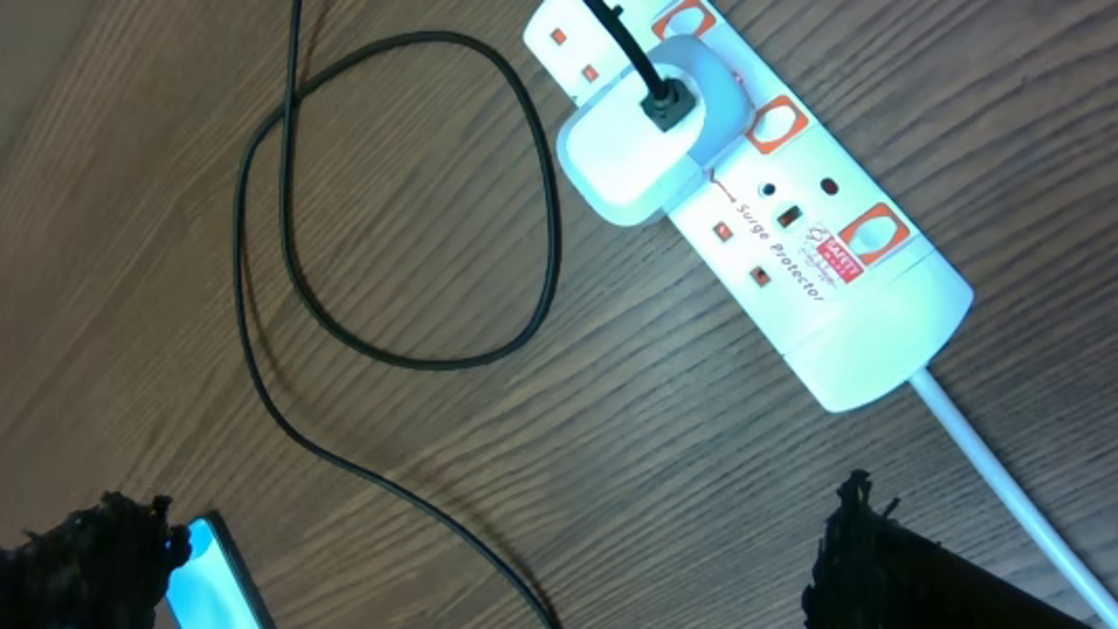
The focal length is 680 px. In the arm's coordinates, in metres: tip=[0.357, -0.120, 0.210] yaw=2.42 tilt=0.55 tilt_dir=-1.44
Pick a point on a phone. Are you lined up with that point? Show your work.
Phone: pixel (215, 600)
Spot straight below the gripper: (712, 333)
Error right in the picture ≈ -0.301 m
Error up in the picture ≈ -0.193 m
Picture right, in the arm's axes = (cos(yaw), sin(yaw)) = (cos(2.42), sin(2.42)) = (-0.751, 0.661)
Picture up, in the arm's axes = (-sin(yaw), cos(yaw)) = (-0.661, -0.751)
Move = error right * picture right + error up * picture up = -0.301 * (-0.751, 0.661) + (-0.193) * (-0.661, -0.751) = (0.354, -0.054) m
Target = tip + move = (0.357, -0.120) + (0.354, -0.054) = (0.711, -0.174) m
Length of the move = sqrt(0.354^2 + (-0.054)^2) = 0.358 m
Lined up (within 0.02 m)? 0.358 >= 0.02, so no
